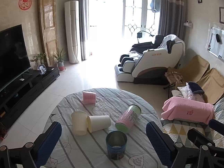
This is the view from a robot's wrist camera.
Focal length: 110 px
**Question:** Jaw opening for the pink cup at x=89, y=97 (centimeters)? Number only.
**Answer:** 6.6

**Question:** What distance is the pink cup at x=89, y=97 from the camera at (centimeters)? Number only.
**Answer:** 54.4

